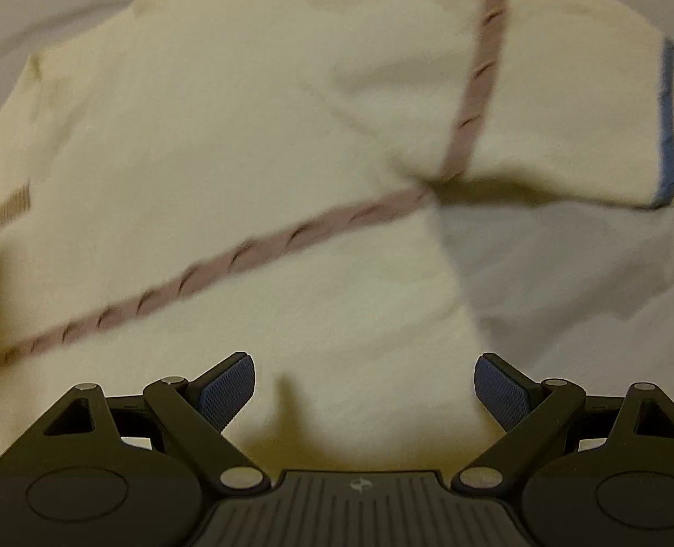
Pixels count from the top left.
The photo places the point at (648, 264) at a depth of 19cm.
The z-distance from the camera to the point at (320, 417) is 18cm.
The 3D distance between the point at (211, 1) and the point at (648, 264) comes to 35cm.
Between the point at (66, 349) and the point at (211, 1), the one more in the foreground is the point at (66, 349).
The photo places the point at (146, 152) at a depth of 23cm.
The Euclidean distance from the point at (320, 417) to the point at (386, 358) measures 4cm.
For the point at (489, 382) versus the point at (386, 358), closer to the camera is the point at (489, 382).
